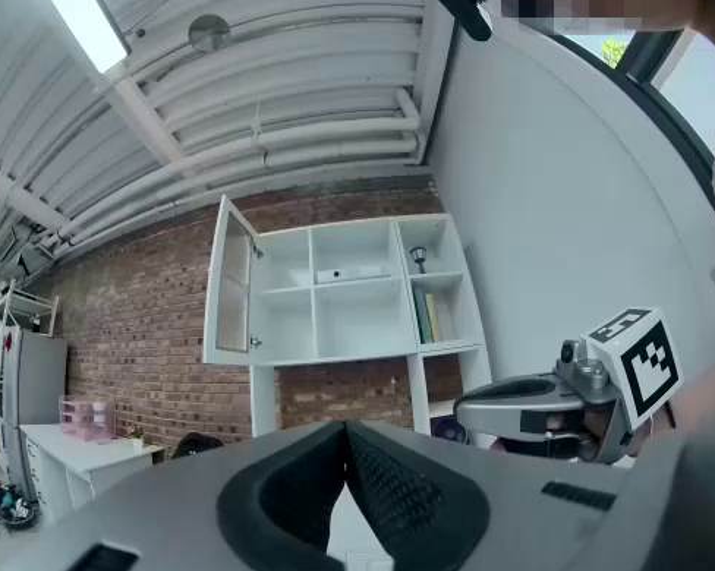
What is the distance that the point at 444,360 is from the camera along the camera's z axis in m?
1.104

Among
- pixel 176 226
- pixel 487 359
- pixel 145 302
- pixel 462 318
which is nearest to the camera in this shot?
pixel 487 359

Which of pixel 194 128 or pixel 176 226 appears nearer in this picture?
pixel 194 128

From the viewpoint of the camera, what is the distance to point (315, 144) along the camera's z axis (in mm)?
1368

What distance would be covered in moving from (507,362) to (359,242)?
3.140 ft

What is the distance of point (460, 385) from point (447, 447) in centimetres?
119.7

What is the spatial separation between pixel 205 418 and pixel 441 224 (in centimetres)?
181.5

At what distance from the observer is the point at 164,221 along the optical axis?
1.607 m

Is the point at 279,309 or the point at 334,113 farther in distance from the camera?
the point at 334,113

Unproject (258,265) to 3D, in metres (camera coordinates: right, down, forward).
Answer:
(-0.501, -0.108, 1.068)

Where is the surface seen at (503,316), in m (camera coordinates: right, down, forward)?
(0.660, 0.128, 0.899)

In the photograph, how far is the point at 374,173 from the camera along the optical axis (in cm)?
165.0

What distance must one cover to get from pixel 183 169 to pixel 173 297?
93.2cm

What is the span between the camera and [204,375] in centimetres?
116.0

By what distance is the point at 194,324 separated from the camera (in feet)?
4.183

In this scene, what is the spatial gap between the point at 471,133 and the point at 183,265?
2040 millimetres

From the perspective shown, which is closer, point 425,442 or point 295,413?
point 425,442

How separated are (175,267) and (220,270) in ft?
3.817

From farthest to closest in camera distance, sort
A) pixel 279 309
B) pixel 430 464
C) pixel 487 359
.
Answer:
pixel 279 309 > pixel 487 359 > pixel 430 464

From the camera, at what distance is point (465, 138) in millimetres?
1017

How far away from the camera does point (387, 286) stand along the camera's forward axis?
3.406 feet

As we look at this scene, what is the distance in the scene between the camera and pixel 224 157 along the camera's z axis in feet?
4.050

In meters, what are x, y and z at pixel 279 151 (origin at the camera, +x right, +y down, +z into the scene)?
(-0.518, -0.928, 1.363)
